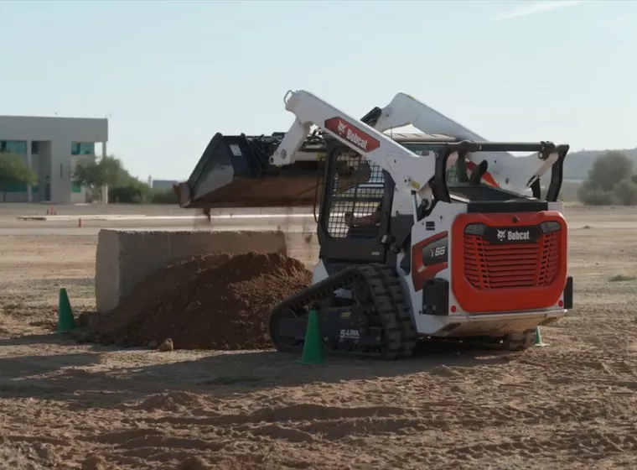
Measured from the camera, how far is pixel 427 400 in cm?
928

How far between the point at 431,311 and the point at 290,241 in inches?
218

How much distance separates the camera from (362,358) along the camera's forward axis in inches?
459

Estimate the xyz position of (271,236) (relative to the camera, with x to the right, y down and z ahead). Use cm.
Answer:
(-66, 2, 1577)

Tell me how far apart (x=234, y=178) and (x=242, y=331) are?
74.0 inches

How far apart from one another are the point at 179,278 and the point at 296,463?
7385 mm

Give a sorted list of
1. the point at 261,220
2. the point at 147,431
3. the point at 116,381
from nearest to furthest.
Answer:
the point at 147,431
the point at 116,381
the point at 261,220

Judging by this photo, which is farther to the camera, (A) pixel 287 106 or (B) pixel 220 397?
(A) pixel 287 106

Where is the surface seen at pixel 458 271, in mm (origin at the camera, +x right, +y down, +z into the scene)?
(1344, 351, 10867)

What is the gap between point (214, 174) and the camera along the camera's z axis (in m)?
13.2

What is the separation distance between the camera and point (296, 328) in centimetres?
1245

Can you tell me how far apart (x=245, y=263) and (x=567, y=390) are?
5.65 metres

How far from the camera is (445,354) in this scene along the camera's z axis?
12266 mm

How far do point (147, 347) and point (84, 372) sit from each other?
2.45 metres

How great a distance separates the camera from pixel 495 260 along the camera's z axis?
436 inches

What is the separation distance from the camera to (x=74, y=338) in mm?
14211

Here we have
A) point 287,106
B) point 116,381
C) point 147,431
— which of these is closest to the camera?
point 147,431

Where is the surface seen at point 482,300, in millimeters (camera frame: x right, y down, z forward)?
(1599, 634, 11008)

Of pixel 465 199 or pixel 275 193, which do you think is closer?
pixel 465 199

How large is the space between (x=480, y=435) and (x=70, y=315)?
8.06 metres

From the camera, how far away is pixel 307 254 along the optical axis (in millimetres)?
16734

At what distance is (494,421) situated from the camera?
8.48 meters

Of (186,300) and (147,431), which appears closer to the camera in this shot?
(147,431)
